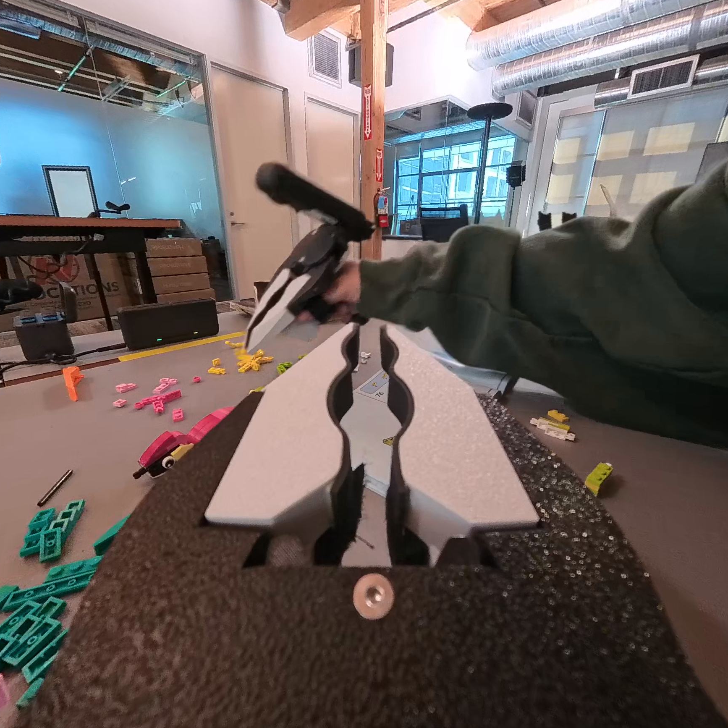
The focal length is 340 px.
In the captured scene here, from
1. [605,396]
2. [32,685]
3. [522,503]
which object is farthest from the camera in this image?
[605,396]

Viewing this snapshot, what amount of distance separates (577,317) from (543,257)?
60 mm

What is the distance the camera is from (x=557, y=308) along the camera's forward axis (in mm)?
299

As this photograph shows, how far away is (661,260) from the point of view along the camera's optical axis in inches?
9.83

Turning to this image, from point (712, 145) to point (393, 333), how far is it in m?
7.263

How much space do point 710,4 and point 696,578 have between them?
5.650m

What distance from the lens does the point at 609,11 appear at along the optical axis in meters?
3.211

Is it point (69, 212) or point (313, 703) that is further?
point (69, 212)

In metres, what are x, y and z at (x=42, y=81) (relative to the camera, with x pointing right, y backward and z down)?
(-2.532, -2.706, -2.233)

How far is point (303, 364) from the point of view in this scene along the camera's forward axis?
0.108m

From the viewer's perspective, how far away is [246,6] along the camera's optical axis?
3.447m

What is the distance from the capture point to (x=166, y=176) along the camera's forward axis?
11.279 ft

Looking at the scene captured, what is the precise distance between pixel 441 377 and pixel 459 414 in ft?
0.054

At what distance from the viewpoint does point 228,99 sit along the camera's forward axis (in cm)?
361.5

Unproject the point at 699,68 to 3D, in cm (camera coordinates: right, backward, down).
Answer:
(422.8, -414.2, -372.4)

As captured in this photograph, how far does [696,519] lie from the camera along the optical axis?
0.668 ft

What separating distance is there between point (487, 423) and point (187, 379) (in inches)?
15.26

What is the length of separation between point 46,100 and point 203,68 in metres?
1.378

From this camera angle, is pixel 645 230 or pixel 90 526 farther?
pixel 645 230

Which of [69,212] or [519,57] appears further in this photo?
[519,57]

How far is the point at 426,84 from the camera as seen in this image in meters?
4.275

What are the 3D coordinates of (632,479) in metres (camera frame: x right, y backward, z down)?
(0.192, -0.237, 0.082)

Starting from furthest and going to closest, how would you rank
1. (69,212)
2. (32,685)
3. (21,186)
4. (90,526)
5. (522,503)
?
(21,186), (69,212), (90,526), (32,685), (522,503)
